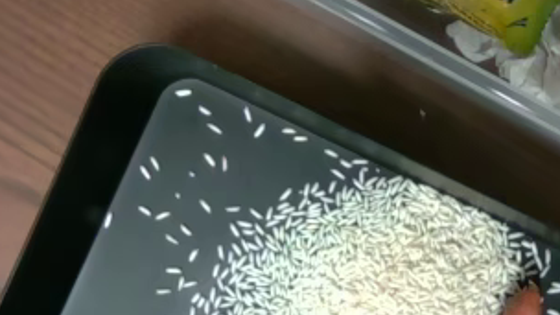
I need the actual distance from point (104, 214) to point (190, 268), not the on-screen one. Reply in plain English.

The distance is about 4.4 centimeters.

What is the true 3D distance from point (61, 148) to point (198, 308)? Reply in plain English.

~9.3 centimeters

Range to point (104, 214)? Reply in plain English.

27.7 centimeters, roughly.

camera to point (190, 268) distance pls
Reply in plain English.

Its depth is about 27.3 centimeters.

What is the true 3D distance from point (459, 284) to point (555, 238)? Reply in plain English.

About 4.7 centimeters.

